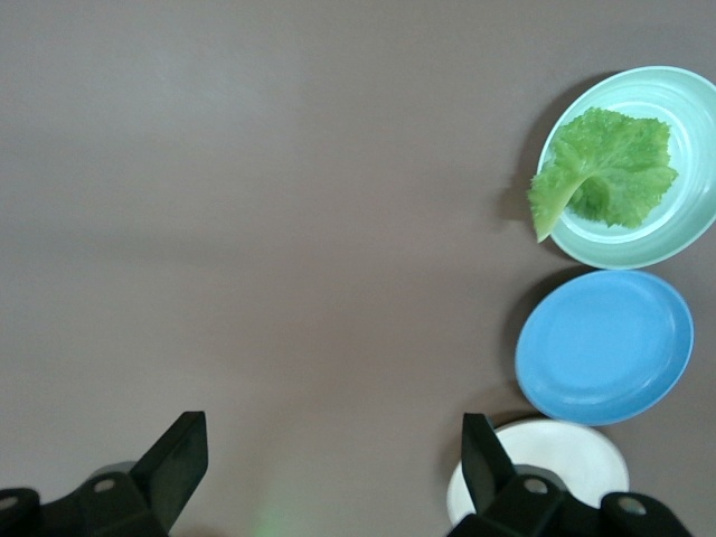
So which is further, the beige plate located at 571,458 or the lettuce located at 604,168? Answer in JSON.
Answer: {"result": "beige plate"}
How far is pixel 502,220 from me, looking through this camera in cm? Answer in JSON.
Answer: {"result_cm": 47.6}
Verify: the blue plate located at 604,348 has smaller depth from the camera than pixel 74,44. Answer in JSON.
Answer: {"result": false}
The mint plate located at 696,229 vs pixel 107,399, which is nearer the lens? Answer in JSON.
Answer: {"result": "mint plate located at 696,229"}
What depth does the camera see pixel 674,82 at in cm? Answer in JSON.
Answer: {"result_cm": 40.8}
